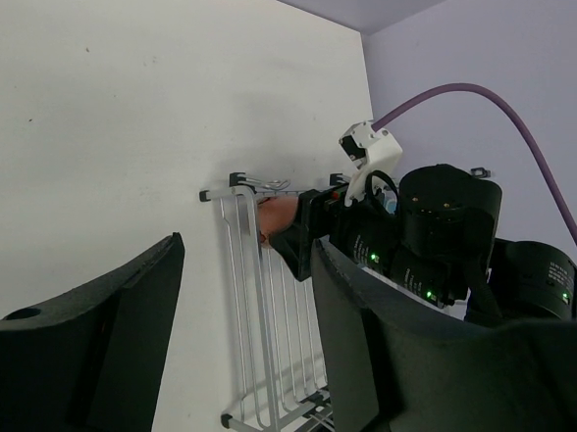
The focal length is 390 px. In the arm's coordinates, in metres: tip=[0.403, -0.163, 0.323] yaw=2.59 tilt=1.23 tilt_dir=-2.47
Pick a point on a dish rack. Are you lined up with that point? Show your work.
Dish rack: pixel (264, 329)
Spot straight below the gripper: (35, 262)
Gap right in the picture ≈ 0.228 m
Gap up in the picture ≈ -0.070 m
Picture right, in the arm's axes = (cos(yaw), sin(yaw)) = (cos(2.59), sin(2.59)) = (-0.852, 0.524)
Picture up, in the arm's axes = (-sin(yaw), cos(yaw)) = (-0.524, -0.852)
Move = gap right × picture right + gap up × picture up = 0.228 × (-0.852, 0.524) + (-0.070) × (-0.524, -0.852) = (-0.158, 0.179) m
Target = tip + move = (0.403, -0.163) + (-0.158, 0.179) = (0.245, 0.016) m
Length of the move = √((-0.158)² + 0.179²) = 0.239 m
Lined up (within 0.02 m)? 0.239 ≥ 0.02, so no
